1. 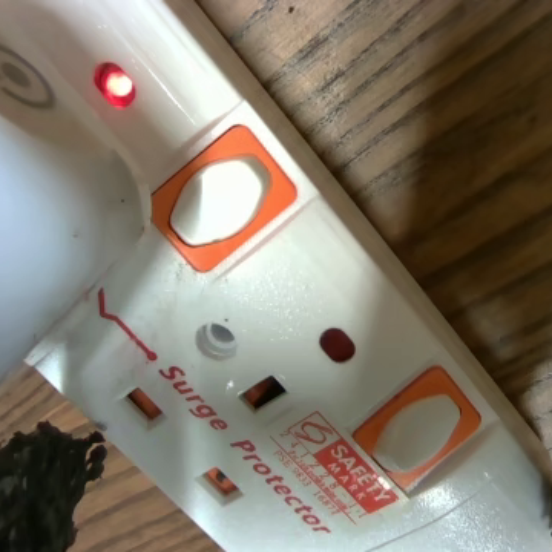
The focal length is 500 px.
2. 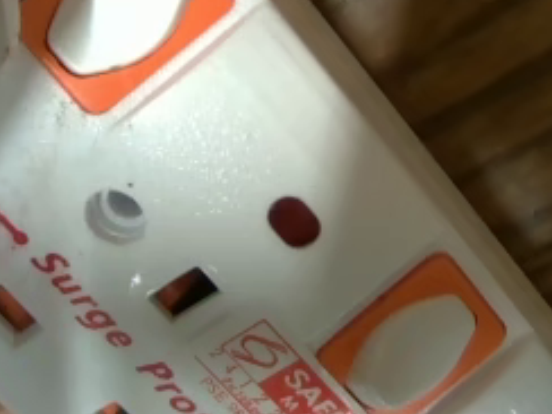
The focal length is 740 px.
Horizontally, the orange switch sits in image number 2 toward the right.
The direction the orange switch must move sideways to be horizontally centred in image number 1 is left.
